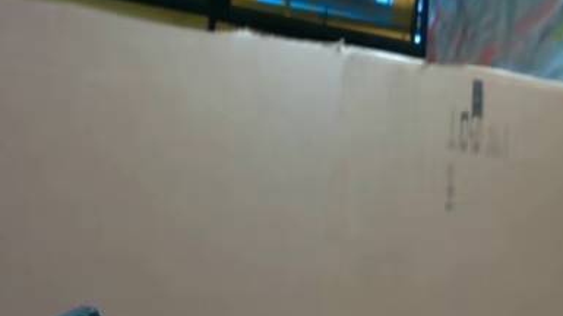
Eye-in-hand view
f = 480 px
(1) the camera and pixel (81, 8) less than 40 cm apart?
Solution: No.
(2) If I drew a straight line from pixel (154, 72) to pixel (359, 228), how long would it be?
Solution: 37.4 cm.
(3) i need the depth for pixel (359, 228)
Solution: 70.9 cm.
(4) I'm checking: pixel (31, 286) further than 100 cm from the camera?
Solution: No.
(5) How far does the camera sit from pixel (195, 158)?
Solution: 70.0 cm.
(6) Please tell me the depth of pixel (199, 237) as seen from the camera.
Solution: 68.2 cm.
